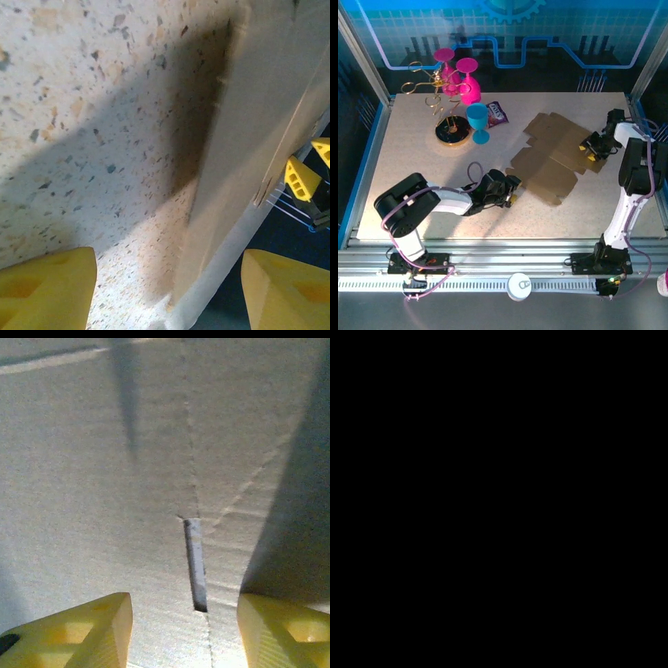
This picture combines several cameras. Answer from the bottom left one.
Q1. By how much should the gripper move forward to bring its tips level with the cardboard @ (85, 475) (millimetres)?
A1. Approx. 25 millimetres

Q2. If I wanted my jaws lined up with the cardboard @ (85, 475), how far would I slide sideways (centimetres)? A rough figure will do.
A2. 4 centimetres left

